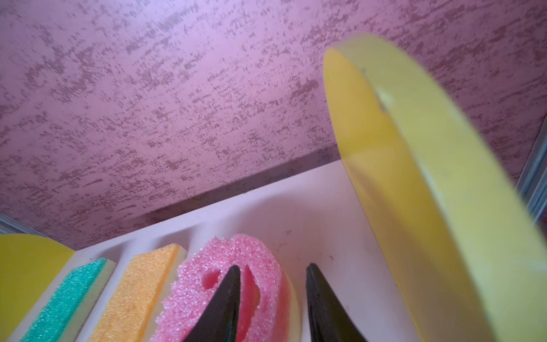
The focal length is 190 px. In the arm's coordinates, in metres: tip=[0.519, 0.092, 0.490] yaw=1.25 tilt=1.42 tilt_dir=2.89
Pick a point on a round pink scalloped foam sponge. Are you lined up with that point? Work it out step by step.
Round pink scalloped foam sponge: pixel (265, 305)
Going straight down, the gripper lands at: (312, 324)
Error right in the picture ≈ -0.017 m
Error up in the picture ≈ 0.002 m
Picture right, in the arm's axes = (cos(yaw), sin(yaw)) = (cos(1.25), sin(1.25)) = (0.315, 0.949)
Picture up, in the arm's axes = (-sin(yaw), cos(yaw)) = (-0.949, 0.315)
Move = error right * picture right + error up * picture up = -0.017 * (0.315, 0.949) + 0.002 * (-0.949, 0.315) = (-0.007, -0.016) m
Goal = tip + move = (0.519, 0.092) + (-0.007, -0.016) = (0.512, 0.076) m
Length of the move = sqrt((-0.007)^2 + (-0.016)^2) = 0.017 m
Lined up (within 0.02 m)? 0.017 < 0.02, so yes
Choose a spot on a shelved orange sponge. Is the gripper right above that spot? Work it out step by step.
Shelved orange sponge: pixel (126, 323)
Going straight down, the gripper lands at: (312, 324)
Error right in the picture ≈ -0.164 m
Error up in the picture ≈ 0.017 m
Picture right, in the arm's axes = (cos(yaw), sin(yaw)) = (cos(1.25), sin(1.25)) = (0.315, 0.949)
Picture up, in the arm's axes = (-sin(yaw), cos(yaw)) = (-0.949, 0.315)
Move = error right * picture right + error up * picture up = -0.164 * (0.315, 0.949) + 0.017 * (-0.949, 0.315) = (-0.068, -0.150) m
Goal = tip + move = (0.519, 0.092) + (-0.068, -0.150) = (0.451, -0.058) m
Length of the move = sqrt((-0.068)^2 + (-0.150)^2) = 0.165 m
Lined up (within 0.02 m)? 0.165 >= 0.02, so no
